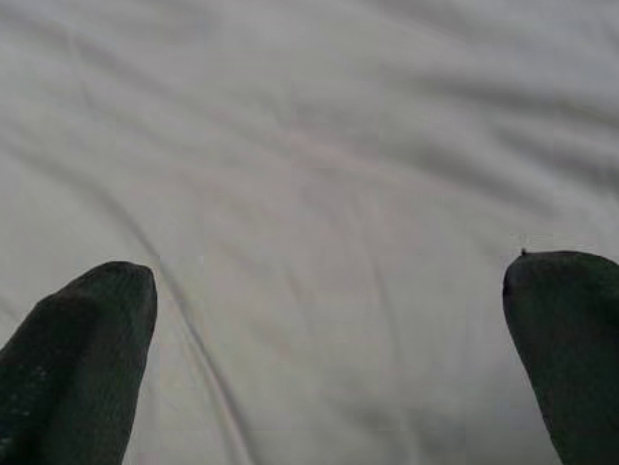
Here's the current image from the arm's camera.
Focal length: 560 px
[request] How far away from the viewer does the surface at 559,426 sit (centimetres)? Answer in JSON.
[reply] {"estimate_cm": 8.5}
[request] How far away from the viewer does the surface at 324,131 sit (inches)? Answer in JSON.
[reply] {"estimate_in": 9.7}
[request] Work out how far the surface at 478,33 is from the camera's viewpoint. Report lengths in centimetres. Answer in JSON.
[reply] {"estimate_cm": 27.4}
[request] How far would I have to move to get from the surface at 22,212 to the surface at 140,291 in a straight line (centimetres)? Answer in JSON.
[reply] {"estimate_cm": 15.7}
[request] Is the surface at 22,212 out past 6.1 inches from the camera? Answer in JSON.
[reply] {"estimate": true}
